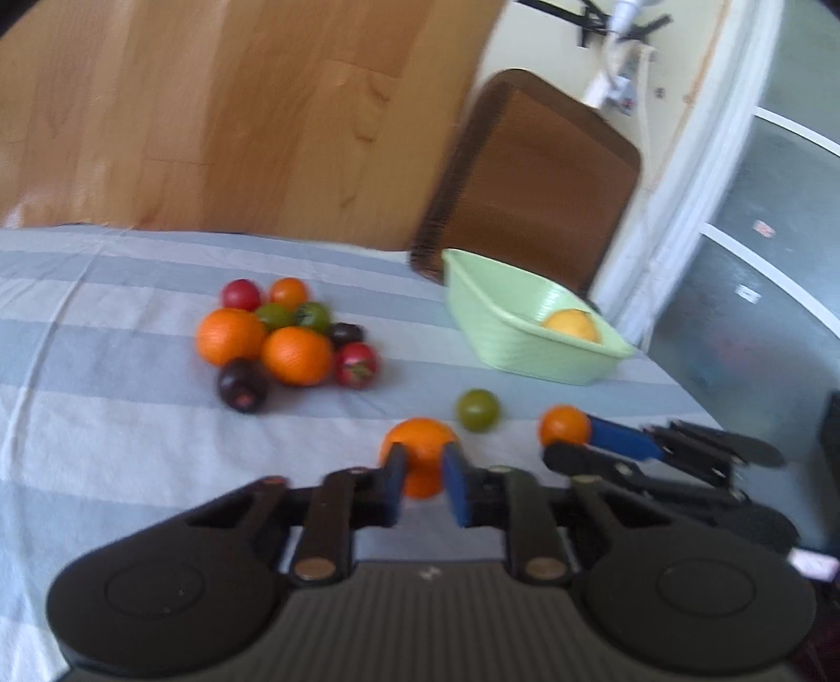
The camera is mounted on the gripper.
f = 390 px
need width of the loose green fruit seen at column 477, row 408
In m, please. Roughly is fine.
0.03 m
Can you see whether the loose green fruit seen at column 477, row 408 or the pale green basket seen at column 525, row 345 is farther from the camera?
the pale green basket
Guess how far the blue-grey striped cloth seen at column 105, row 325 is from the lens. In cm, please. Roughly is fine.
18 cm
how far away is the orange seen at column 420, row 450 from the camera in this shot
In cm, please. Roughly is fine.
15 cm
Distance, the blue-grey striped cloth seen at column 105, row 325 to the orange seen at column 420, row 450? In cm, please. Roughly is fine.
21 cm
